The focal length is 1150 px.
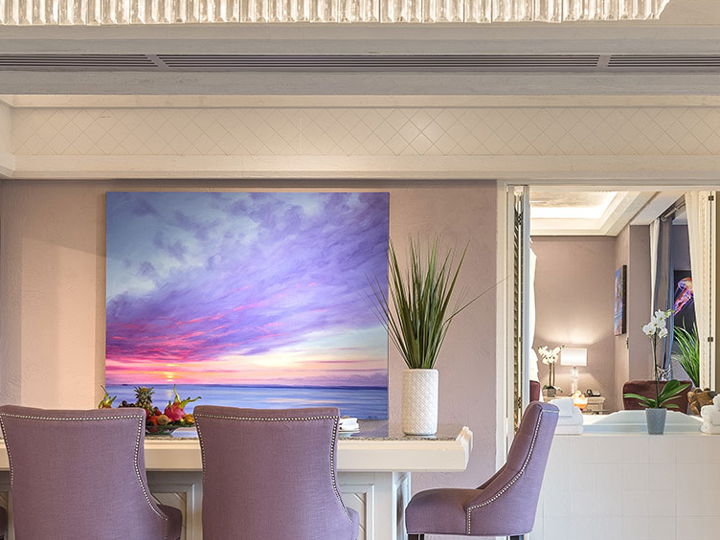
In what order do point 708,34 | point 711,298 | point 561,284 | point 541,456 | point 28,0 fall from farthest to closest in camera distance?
1. point 561,284
2. point 711,298
3. point 541,456
4. point 708,34
5. point 28,0

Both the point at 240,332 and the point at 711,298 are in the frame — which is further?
the point at 711,298

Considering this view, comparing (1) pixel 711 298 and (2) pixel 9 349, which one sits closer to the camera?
(2) pixel 9 349

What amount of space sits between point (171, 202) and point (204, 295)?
530 mm

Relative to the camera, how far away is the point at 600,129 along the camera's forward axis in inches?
232

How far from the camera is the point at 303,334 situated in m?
6.25

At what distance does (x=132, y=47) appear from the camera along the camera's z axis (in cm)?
368

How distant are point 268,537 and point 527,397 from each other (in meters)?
2.89

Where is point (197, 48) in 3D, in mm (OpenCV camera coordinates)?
(-494, -678, 3683)

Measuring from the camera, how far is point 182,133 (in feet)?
20.4

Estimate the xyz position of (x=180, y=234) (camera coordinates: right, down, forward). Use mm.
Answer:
(-956, -184, 6339)

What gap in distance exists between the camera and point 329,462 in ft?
12.5

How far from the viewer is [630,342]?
41.9 feet

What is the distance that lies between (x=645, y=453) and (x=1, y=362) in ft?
11.5

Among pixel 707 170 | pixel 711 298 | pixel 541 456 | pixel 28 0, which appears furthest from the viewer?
pixel 711 298

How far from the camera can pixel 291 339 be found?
20.6 ft

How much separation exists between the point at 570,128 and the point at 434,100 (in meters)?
0.72

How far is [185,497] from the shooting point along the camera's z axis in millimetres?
4348

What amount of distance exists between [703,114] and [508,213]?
1124mm

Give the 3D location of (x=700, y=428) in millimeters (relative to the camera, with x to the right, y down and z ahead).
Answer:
(1872, 869, 6151)

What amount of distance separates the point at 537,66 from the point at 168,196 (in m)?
2.97

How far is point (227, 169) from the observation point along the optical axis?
613cm

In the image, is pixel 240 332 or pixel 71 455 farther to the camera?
pixel 240 332
